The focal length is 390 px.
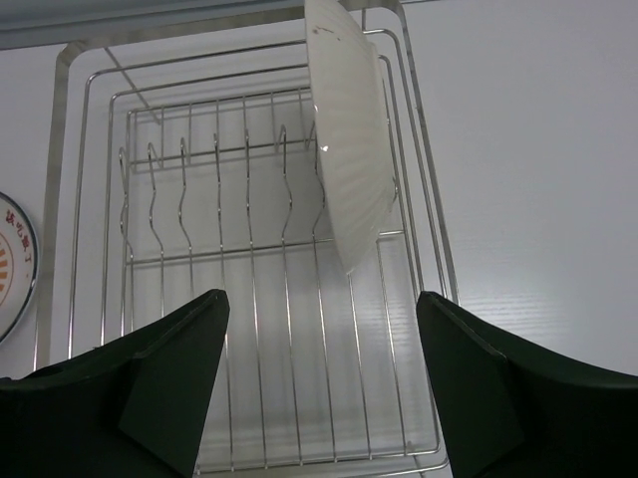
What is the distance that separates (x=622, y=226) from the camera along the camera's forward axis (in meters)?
0.38

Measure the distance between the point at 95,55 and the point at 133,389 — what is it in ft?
1.76

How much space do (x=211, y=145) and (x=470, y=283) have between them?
0.31 meters

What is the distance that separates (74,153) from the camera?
1.455 feet

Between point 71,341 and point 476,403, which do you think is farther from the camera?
point 71,341

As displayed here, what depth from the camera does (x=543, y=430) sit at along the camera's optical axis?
0.208 feet

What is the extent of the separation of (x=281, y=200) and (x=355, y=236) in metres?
0.18

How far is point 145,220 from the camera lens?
415mm

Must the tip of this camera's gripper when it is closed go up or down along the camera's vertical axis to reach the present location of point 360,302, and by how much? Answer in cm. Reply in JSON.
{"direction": "down", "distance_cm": 3.5}

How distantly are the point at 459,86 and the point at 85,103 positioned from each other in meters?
0.39

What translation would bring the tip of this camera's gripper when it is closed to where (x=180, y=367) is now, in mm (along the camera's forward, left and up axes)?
(-45, 36, -11)

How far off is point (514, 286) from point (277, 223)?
239 millimetres

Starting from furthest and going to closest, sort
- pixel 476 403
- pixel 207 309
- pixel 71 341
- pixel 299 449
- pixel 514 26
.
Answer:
1. pixel 514 26
2. pixel 71 341
3. pixel 299 449
4. pixel 207 309
5. pixel 476 403

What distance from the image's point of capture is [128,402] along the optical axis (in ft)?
0.25

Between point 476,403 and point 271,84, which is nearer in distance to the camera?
point 476,403

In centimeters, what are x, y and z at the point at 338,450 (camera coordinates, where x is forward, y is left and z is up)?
(34.7, -1.1, -18.4)

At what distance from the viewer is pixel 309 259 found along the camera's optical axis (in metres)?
0.39

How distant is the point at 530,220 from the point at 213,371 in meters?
0.35

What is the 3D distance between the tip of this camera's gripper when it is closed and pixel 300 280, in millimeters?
239

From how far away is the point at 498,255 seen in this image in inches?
14.91

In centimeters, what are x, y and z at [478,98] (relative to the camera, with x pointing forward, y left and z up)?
(42.3, -16.5, 15.8)

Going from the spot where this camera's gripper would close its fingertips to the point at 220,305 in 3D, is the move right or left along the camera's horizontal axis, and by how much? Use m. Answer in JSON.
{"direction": "left", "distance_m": 0.036}

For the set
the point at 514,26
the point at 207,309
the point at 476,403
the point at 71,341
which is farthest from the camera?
the point at 514,26

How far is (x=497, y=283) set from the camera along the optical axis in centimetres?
37.2

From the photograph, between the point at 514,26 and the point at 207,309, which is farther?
the point at 514,26

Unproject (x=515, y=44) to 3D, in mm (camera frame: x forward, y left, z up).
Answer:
(437, -213, 225)

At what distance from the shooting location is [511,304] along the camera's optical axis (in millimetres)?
366
